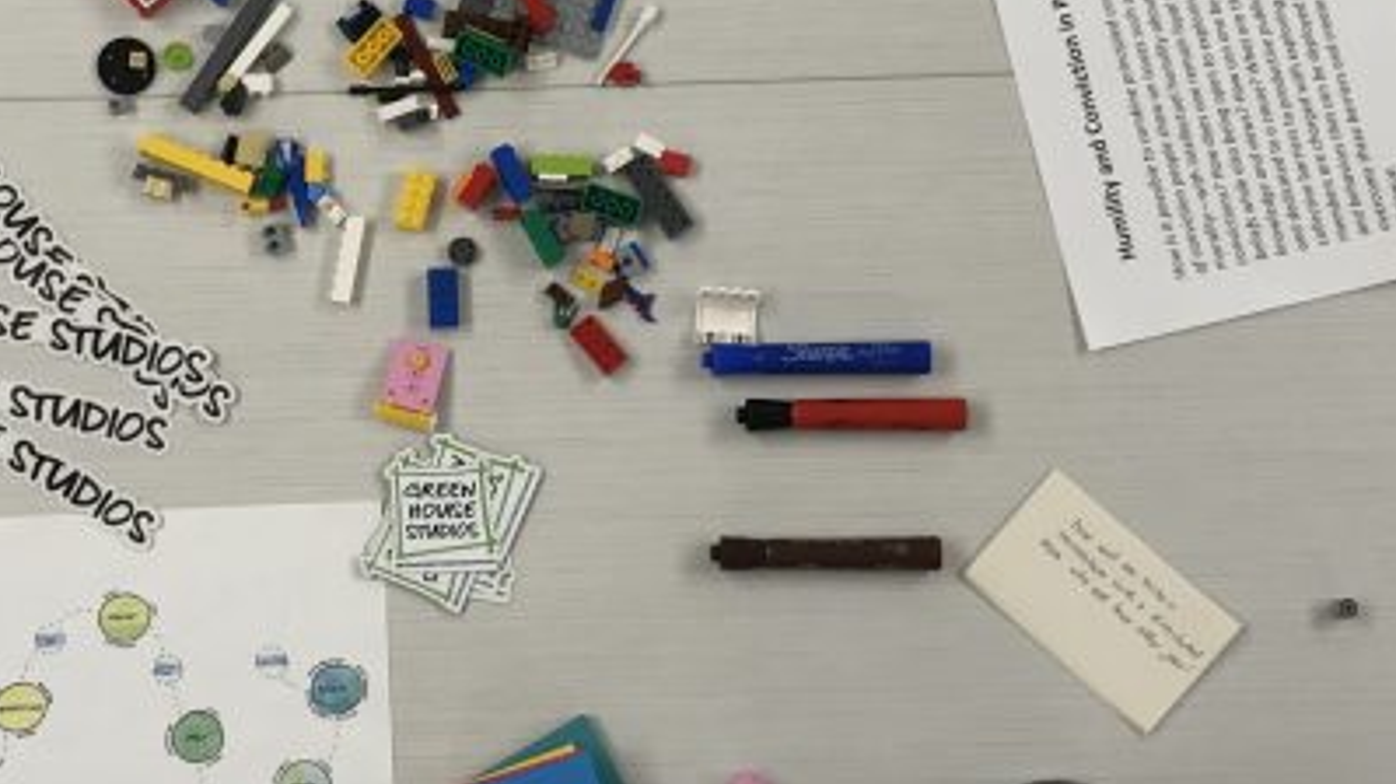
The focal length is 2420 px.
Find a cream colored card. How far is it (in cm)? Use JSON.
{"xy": [1103, 603], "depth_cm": 125.1}
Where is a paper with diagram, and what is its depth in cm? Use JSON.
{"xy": [124, 726], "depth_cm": 124.0}
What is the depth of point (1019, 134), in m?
1.280
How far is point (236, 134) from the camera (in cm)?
127.9
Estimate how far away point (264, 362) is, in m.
1.263
